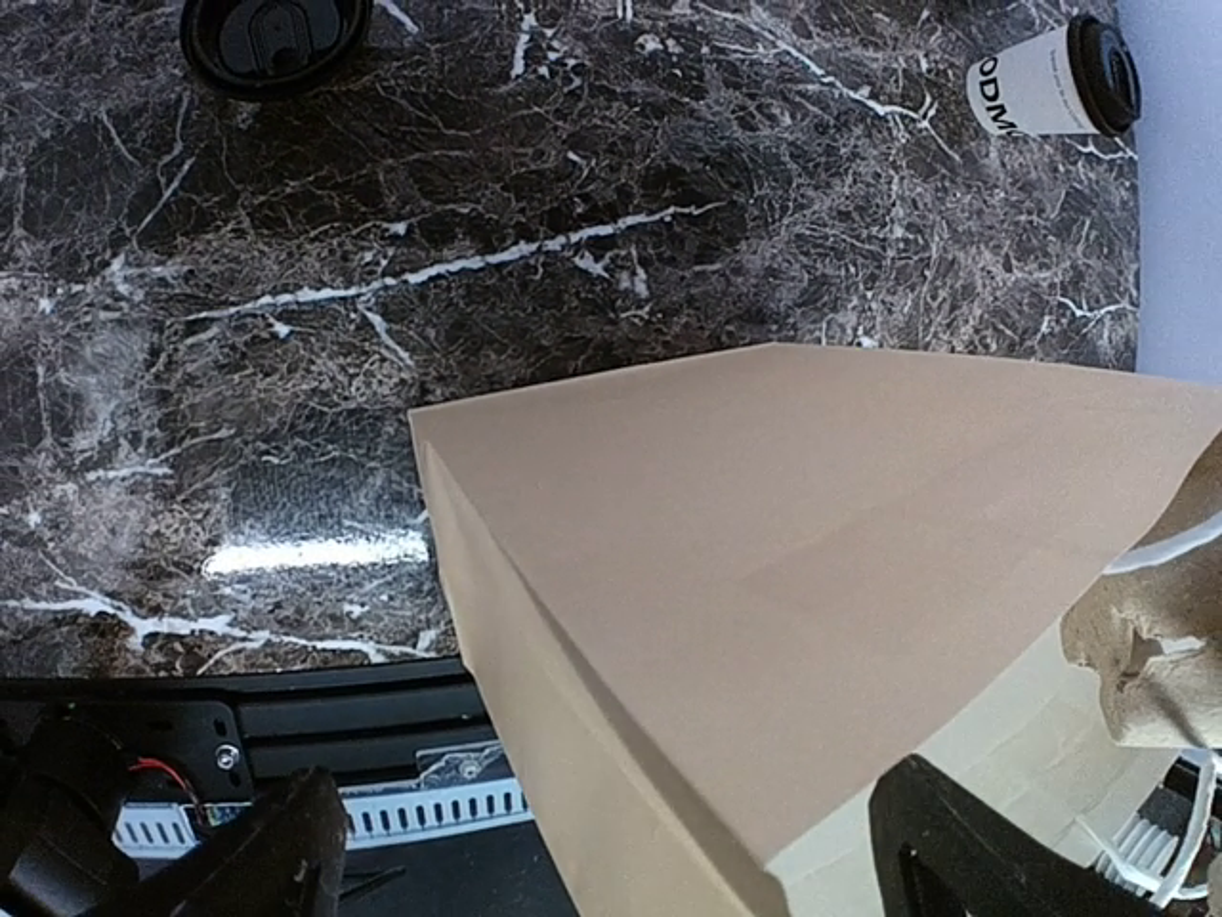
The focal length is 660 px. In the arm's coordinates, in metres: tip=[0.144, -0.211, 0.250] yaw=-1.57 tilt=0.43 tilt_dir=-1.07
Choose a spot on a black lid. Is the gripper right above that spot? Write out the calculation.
Black lid: at (256, 48)
Spot straight below the gripper: (419, 480)
Offset right in the image ≈ -0.074 m
Offset up in the image ≈ 0.213 m
Image right, in the arm's axes = (cos(yaw), sin(yaw)) = (cos(-1.57), sin(-1.57)) = (0.001, -1.000)
Image up, in the arm's axes = (-sin(yaw), cos(yaw)) = (1.000, 0.001)
Move = offset right × image right + offset up × image up = -0.074 × (0.001, -1.000) + 0.213 × (1.000, 0.001) = (0.213, 0.074) m
Goal = tip + move = (0.144, -0.211) + (0.213, 0.074) = (0.357, -0.137) m
Length of the move = √(0.213² + 0.074²) = 0.225 m
Lined up (within 0.02 m)? 0.225 ≥ 0.02, so no
